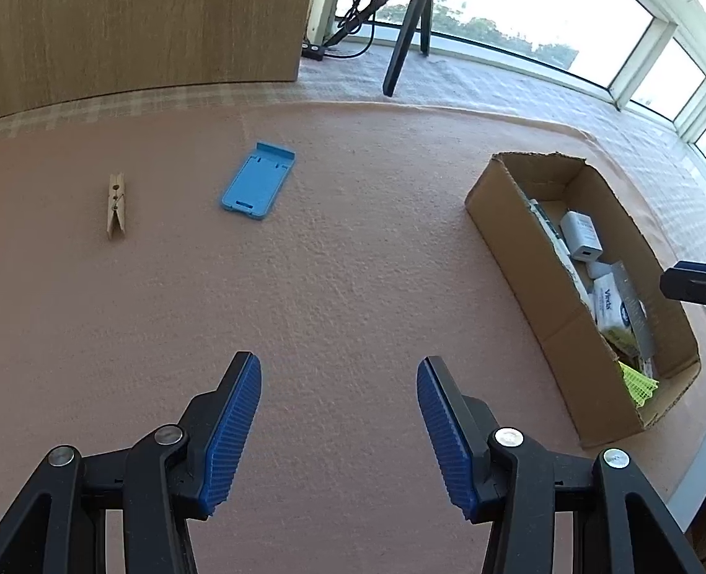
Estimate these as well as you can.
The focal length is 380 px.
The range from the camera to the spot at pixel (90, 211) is 9.4in.
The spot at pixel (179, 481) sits 2.6in from the camera.
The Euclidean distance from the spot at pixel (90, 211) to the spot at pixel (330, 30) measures 16.2in.
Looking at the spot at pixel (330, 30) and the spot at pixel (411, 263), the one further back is the spot at pixel (330, 30).
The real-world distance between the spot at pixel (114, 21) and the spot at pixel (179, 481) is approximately 16.0in.
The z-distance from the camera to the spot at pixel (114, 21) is 10.0in.
